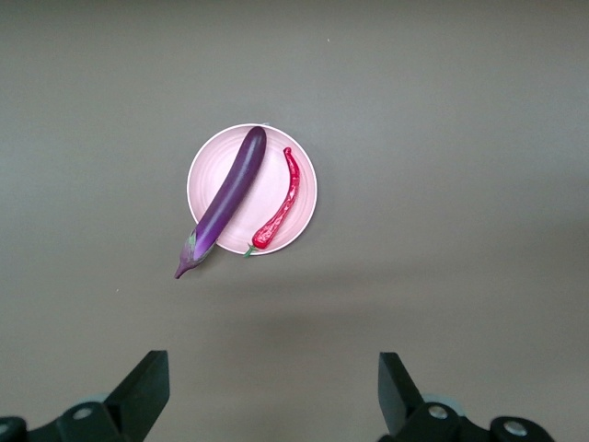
the eggplant seen at (201, 241) breadth - 0.036 meters
the eggplant seen at (201, 241) size along longest axis - 0.238 meters
measured distance the red chili seen at (262, 237) to the eggplant seen at (201, 241) - 0.091 meters
